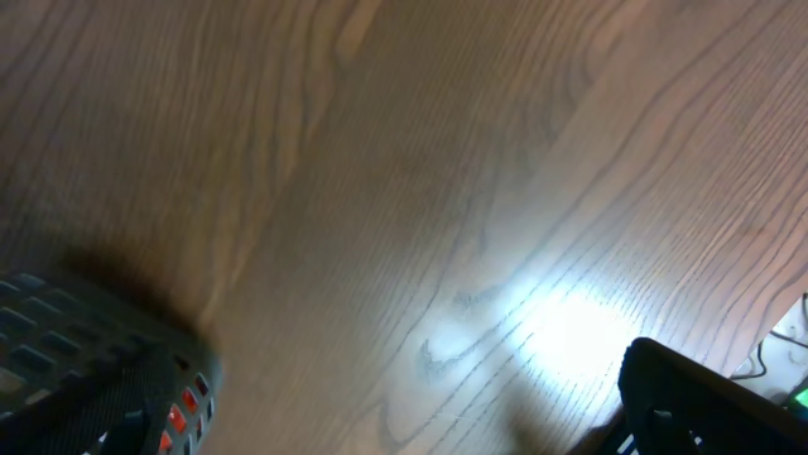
Prompt: How far away from the fingertips is the basket at (54, 365)?
A. 33.2 cm
B. 20.1 cm
Response: A. 33.2 cm

